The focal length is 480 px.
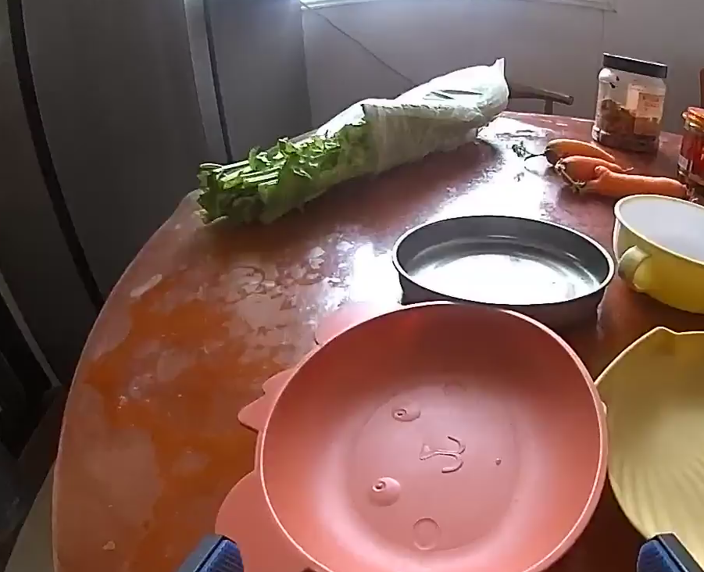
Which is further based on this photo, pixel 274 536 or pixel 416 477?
pixel 416 477

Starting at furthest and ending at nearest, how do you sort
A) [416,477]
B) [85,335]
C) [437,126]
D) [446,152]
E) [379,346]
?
1. [85,335]
2. [446,152]
3. [437,126]
4. [379,346]
5. [416,477]

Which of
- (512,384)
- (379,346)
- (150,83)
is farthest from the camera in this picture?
(150,83)

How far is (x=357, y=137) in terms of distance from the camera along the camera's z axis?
45.1 centimetres

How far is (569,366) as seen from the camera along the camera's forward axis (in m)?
0.19

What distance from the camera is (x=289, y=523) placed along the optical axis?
0.15 meters

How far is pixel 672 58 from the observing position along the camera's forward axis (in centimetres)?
114.3

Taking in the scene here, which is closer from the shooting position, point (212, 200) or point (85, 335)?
point (212, 200)

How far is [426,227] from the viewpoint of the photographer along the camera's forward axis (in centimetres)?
33.6

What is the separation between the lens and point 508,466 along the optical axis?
0.574 ft

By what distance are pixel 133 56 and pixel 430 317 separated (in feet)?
3.07

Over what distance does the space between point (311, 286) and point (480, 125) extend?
34.8 centimetres

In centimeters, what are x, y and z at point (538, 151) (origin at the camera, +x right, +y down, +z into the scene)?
(22.6, -18.1, 56.5)

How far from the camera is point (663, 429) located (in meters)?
0.18

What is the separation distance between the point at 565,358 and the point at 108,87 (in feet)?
3.45

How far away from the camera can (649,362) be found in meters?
0.20

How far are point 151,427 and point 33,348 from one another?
5.231ft

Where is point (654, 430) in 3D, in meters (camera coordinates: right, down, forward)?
(0.137, 0.061, 0.180)

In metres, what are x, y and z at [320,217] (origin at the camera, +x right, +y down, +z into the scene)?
(-0.029, -0.061, 0.427)

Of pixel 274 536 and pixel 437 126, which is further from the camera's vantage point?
pixel 437 126

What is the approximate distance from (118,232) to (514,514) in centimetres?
116.0

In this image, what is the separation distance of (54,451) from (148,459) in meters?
1.45

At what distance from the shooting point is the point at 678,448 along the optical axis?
16.9 cm
